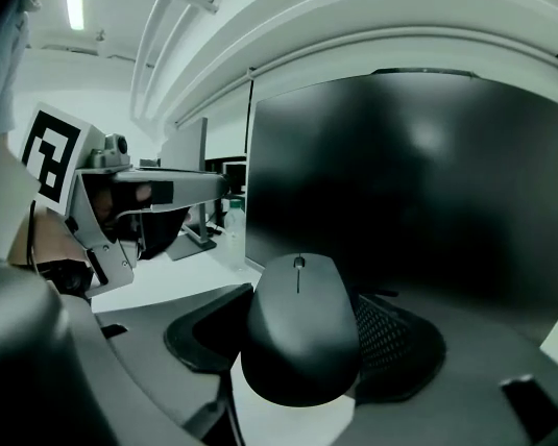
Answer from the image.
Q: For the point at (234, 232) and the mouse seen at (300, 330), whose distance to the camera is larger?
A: The point at (234, 232)
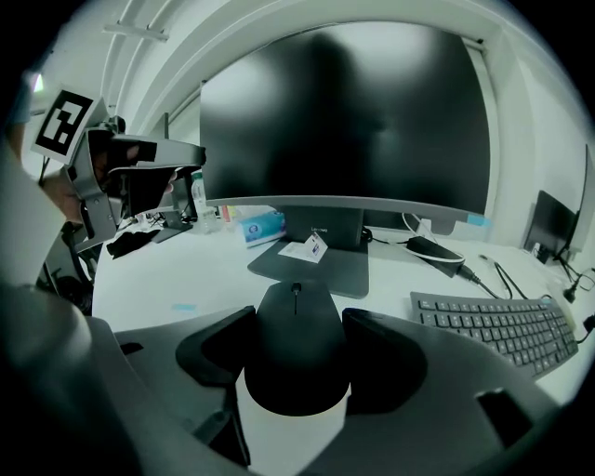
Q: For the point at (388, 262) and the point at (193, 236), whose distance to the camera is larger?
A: The point at (193, 236)
